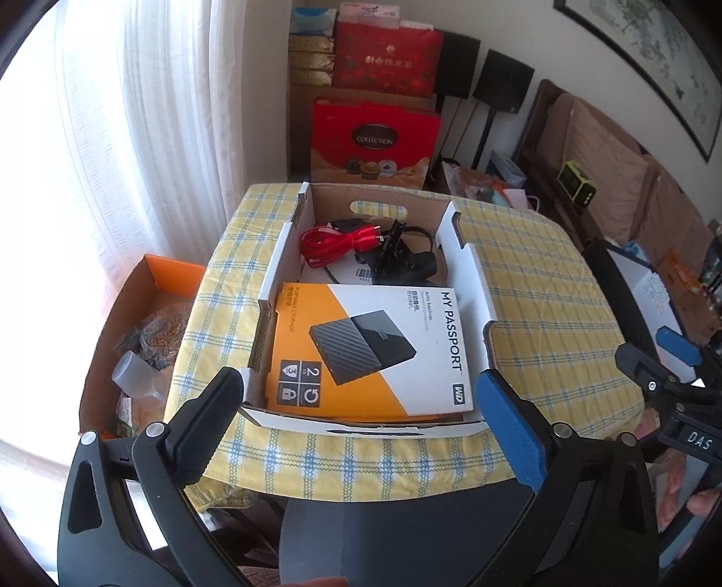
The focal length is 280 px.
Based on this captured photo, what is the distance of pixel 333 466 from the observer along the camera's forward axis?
6.99 inches

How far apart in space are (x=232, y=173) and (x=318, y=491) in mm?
433

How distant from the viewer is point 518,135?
0.951 meters

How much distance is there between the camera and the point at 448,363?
0.187 meters

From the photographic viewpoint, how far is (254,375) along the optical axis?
0.536 feet

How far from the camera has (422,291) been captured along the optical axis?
21.8cm

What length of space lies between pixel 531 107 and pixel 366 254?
1189mm

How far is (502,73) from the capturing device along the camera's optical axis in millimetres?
639

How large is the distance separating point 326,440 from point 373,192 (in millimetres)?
260

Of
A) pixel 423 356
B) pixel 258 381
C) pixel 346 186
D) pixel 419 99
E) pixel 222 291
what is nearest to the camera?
pixel 258 381

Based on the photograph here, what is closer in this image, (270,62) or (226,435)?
(226,435)

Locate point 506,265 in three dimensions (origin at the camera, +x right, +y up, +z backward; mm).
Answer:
(206, 35, -346)

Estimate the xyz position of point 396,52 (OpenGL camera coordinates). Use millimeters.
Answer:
(100, 608, -516)

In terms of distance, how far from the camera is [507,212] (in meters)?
0.431

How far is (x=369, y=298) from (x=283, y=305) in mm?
65

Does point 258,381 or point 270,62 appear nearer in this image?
point 258,381

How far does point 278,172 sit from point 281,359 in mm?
520

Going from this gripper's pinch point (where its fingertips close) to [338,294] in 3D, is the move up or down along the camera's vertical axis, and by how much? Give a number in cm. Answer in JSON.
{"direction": "up", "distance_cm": 3.2}

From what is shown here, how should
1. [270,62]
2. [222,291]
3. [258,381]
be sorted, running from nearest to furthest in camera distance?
[258,381] < [222,291] < [270,62]

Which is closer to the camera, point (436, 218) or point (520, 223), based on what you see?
point (436, 218)

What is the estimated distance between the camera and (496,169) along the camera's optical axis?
1003 mm

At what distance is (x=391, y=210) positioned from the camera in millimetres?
326

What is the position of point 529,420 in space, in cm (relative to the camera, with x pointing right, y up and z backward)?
(5.2, -3.9, -6.6)

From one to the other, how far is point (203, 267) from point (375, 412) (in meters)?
0.323

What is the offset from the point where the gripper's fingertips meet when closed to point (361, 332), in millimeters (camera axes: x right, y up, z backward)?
(3, 5, -66)

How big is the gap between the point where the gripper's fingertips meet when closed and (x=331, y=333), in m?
0.067

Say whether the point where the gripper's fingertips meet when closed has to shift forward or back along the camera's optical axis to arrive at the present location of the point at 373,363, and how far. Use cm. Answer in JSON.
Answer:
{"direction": "forward", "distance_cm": 5.4}
